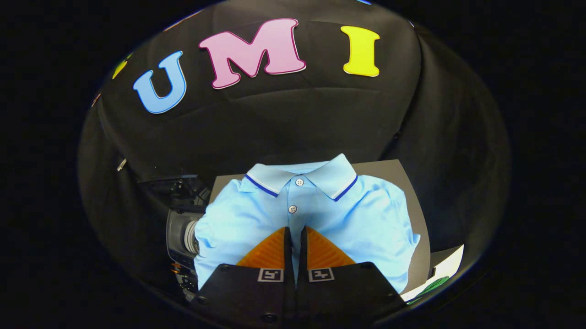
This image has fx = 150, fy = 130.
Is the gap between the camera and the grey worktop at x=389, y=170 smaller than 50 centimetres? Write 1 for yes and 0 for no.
1
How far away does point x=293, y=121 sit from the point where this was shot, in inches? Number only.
23.5
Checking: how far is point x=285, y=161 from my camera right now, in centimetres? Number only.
78.5
